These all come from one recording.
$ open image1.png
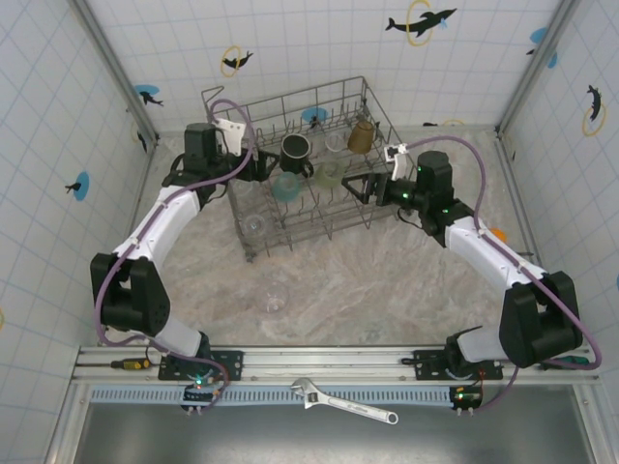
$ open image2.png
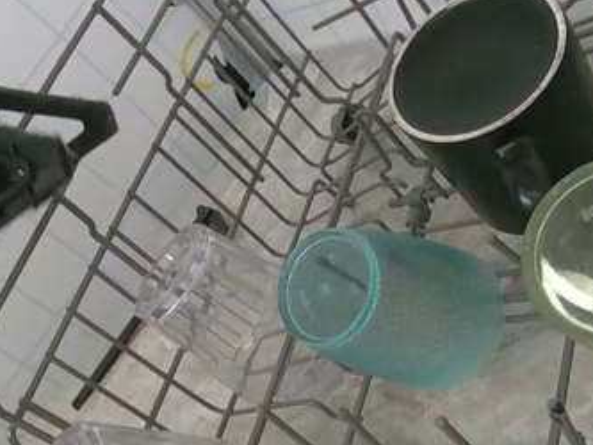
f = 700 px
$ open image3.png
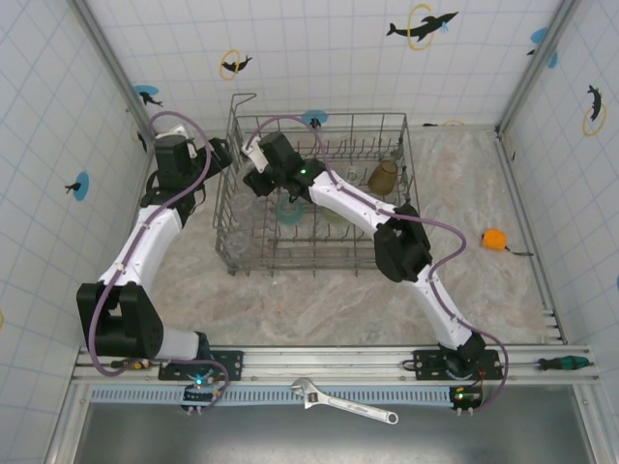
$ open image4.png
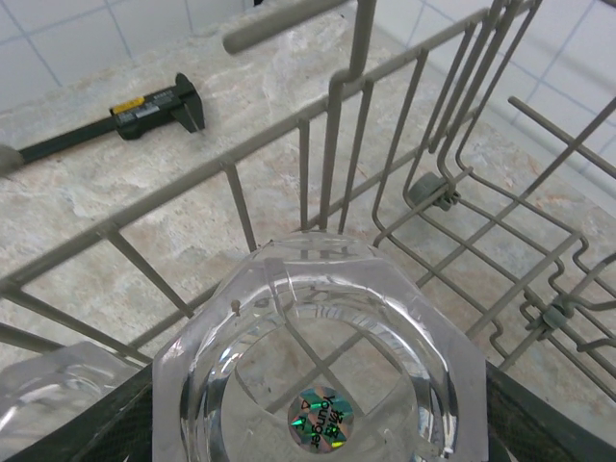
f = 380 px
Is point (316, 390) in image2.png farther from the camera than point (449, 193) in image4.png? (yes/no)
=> Yes
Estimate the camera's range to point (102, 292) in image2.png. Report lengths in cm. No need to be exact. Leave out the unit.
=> 77
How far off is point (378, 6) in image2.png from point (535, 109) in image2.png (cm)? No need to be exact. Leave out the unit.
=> 42
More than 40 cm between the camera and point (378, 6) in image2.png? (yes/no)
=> Yes
